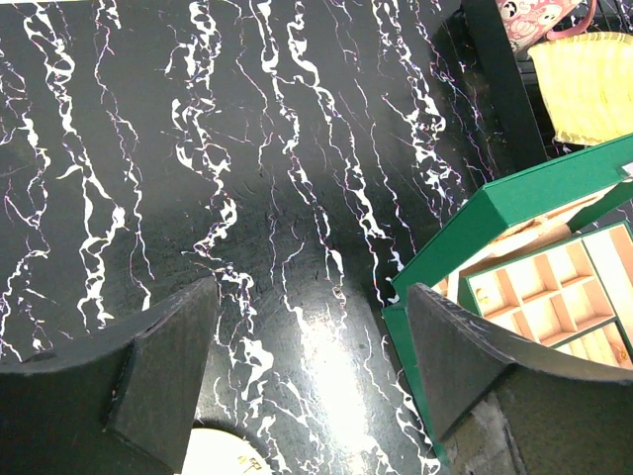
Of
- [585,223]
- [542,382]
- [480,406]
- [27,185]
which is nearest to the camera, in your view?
[542,382]

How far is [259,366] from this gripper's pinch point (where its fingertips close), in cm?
26.0

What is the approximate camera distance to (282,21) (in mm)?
463

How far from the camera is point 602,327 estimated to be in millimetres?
391

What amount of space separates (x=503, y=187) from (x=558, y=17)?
366 mm

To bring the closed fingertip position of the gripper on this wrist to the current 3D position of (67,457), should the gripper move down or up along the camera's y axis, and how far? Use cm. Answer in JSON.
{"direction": "down", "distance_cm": 1.8}

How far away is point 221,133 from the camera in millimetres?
417

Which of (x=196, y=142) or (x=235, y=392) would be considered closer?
(x=235, y=392)

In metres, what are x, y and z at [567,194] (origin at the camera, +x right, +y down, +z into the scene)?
(0.151, -0.028, 0.232)

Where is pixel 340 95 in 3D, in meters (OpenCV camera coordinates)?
(0.027, -0.175, 0.463)

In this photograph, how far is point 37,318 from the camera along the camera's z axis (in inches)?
13.46

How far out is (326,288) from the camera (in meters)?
0.412

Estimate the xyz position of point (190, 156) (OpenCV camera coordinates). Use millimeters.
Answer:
(-134, -88, 404)

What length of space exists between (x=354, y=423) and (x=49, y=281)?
32.3 cm

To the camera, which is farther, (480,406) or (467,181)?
(467,181)

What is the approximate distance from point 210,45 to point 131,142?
146 mm

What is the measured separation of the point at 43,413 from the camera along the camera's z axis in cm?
5.6

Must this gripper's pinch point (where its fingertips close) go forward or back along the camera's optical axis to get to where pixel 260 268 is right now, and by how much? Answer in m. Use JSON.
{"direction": "forward", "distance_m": 0.250}

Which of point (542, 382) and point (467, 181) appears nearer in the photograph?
point (542, 382)

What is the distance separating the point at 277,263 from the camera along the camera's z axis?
0.405 m

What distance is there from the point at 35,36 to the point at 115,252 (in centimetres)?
24.0

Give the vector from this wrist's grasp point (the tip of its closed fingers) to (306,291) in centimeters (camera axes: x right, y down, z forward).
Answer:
(-1.1, 3.4, 25.7)

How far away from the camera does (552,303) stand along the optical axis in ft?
1.277

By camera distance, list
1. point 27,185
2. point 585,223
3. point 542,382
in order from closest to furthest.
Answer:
point 542,382 → point 27,185 → point 585,223

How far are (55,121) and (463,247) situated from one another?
1.299 ft

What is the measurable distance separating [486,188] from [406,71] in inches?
12.96

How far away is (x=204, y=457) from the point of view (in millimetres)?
345
